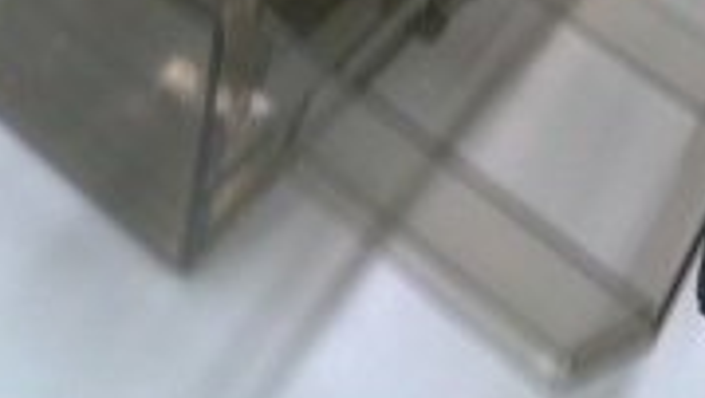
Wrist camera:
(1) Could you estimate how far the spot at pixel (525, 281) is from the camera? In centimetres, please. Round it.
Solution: around 15 cm
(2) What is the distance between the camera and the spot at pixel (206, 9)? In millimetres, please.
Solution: around 137 mm
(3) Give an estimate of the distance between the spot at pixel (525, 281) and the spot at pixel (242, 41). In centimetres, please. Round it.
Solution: around 6 cm
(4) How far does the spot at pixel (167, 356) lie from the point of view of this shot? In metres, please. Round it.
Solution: around 0.21 m
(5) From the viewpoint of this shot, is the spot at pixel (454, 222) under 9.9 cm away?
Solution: nope
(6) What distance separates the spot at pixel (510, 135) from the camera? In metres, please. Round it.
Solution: around 0.27 m
